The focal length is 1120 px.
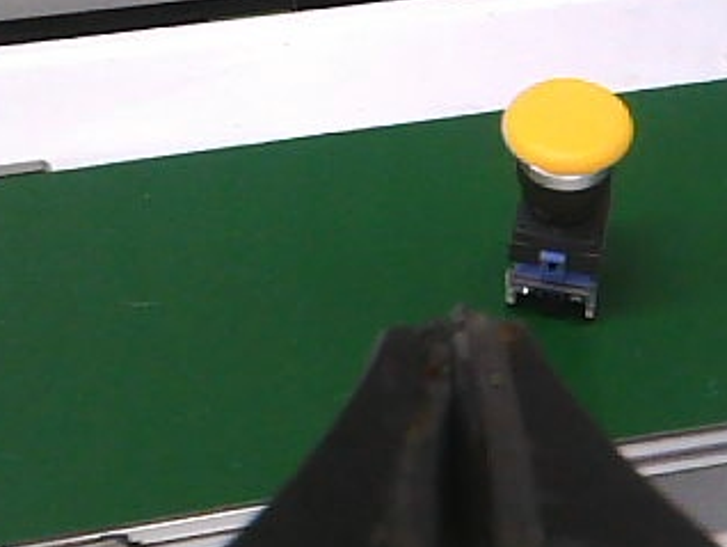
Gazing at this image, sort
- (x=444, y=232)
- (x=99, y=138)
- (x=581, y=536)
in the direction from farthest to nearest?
(x=99, y=138) > (x=444, y=232) > (x=581, y=536)

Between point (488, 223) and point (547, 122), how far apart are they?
89 mm

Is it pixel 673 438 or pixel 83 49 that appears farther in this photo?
pixel 83 49

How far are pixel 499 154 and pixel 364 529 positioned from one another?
1.142ft

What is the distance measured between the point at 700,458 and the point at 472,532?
0.264 m

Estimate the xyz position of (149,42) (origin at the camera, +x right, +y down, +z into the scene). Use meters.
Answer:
(-0.111, -0.120, 0.582)

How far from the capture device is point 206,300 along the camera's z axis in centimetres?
38.6

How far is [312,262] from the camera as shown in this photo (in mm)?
393

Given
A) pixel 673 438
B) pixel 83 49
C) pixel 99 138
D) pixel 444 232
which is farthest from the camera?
pixel 83 49

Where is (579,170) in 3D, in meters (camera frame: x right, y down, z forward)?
(0.060, -0.028, 0.305)

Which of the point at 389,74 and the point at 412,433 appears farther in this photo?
the point at 389,74

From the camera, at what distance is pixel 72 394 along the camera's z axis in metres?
0.368

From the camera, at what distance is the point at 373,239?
0.397 metres

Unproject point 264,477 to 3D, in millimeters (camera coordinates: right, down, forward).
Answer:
(-29, 59, 344)

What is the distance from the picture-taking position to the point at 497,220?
0.397 metres

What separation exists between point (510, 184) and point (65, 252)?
160mm

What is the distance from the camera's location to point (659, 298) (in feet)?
1.212

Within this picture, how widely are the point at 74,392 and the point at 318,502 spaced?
0.980ft

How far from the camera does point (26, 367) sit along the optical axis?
376 millimetres

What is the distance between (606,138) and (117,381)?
0.173 m

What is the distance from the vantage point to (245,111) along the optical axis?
0.543 meters

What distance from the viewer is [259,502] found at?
34.0 cm

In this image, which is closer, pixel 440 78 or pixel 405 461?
pixel 405 461
